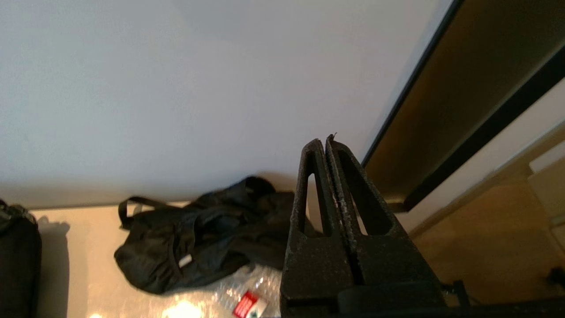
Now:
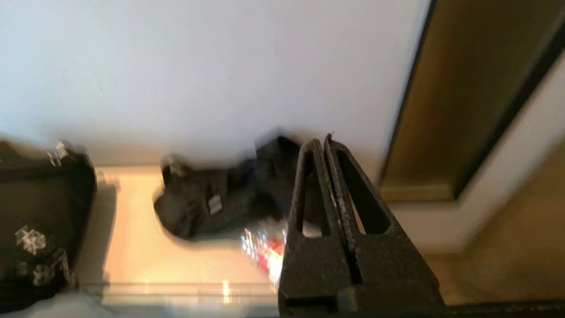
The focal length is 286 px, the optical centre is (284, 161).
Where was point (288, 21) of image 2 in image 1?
[257, 93]
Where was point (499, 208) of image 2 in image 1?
[444, 211]
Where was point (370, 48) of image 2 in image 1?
[342, 113]
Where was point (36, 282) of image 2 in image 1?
out of view
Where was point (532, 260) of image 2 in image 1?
[464, 240]
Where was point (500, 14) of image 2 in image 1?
[466, 87]
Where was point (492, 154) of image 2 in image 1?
[444, 180]
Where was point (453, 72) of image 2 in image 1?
[419, 127]
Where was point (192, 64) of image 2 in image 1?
[148, 127]
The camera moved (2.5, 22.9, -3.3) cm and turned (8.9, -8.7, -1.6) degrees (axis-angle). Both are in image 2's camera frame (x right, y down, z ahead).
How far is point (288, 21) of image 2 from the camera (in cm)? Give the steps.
Match in image 1: (257, 93)
Lens distortion: small
Without the rotation = (257, 93) rotated by (-8.9, 8.7, 1.6) degrees = (302, 139)
Shift in y = 139 - 21 = 118 px
Pixels from centre = 139 - 161 = -22 px
Depth = (focal length * move down - pixels from centre * move ahead) / shift = (286 * 22.9 - (-22) * (-3.3)) / 118 = (6549.4 - 72.6) / 118 = 6476.8 / 118 = 54.9 cm
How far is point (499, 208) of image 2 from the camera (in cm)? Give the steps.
Match in image 1: (444, 211)
Lens distortion: small
Without the rotation = (444, 211) rotated by (-8.9, 8.7, 1.6) degrees = (514, 273)
Shift in y = 273 - 208 = 65 px
Pixels from centre = 273 - 161 = 112 px
Depth = (focal length * move down - pixels from centre * move ahead) / shift = (286 * 22.9 - 112 * (-3.3)) / 65 = (6549.4 - (-369.6)) / 65 = 6919 / 65 = 106.4 cm
